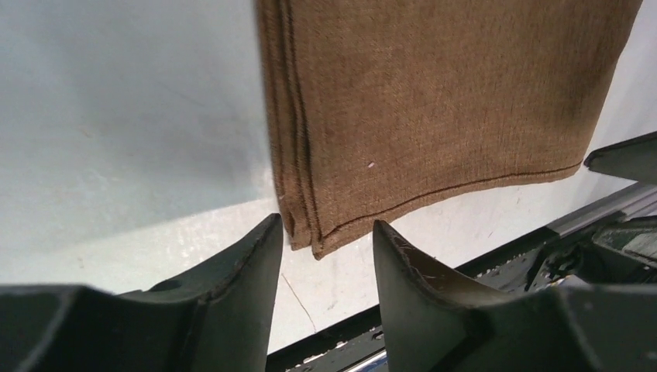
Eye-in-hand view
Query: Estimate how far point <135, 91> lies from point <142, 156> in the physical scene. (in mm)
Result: 24
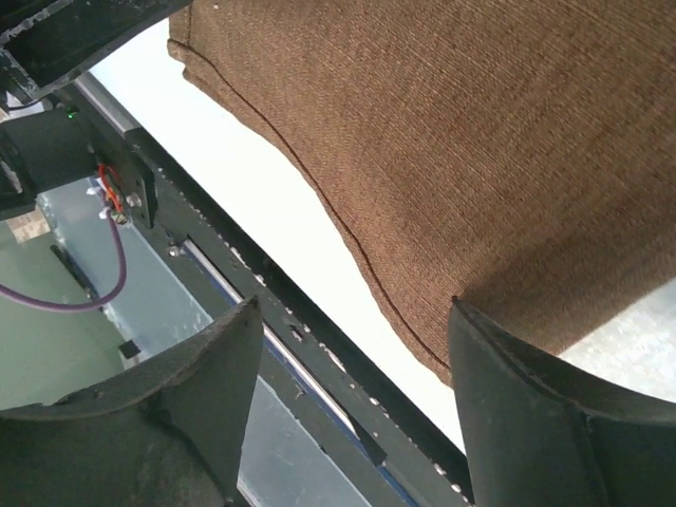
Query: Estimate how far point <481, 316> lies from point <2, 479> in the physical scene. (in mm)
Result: 107
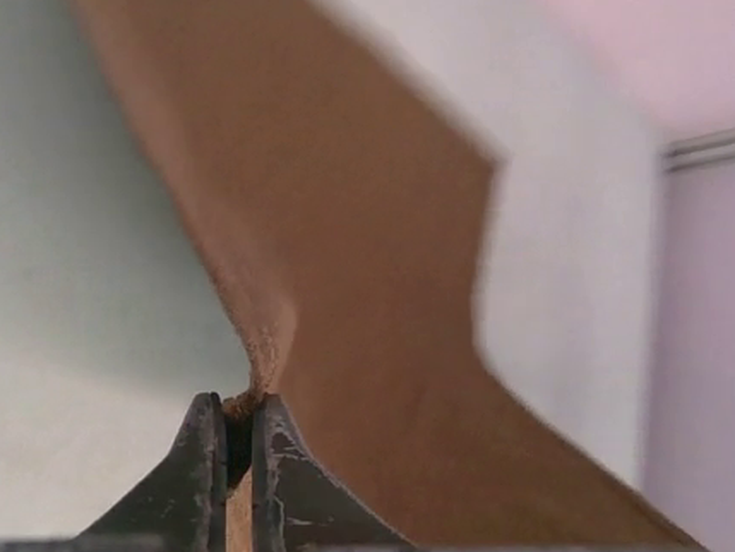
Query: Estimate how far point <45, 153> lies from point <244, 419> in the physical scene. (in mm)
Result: 325
